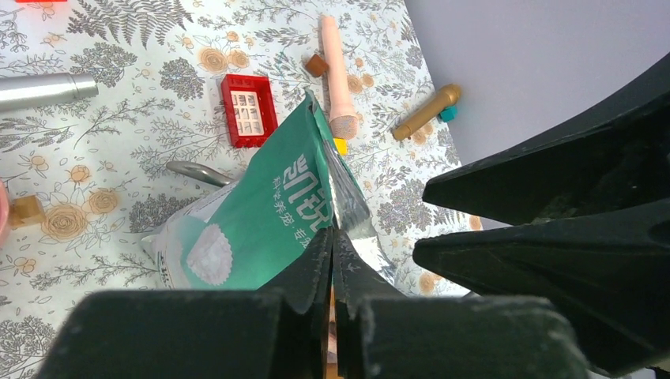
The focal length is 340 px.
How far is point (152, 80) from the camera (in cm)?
44.8
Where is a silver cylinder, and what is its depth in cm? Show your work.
Position in the image: (28, 91)
Edges: (46, 74), (49, 104)
Apparent span = √((49 - 46)² + (104 - 74)²) = 30 px
Real span ≈ 3.1 cm
Distance = focal length × real span / apparent span = 340 × 3.1 / 30 = 35.1 cm
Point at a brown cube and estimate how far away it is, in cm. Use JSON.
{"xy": [317, 66], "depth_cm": 58.4}
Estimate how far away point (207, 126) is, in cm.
47.6
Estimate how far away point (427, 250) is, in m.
0.131
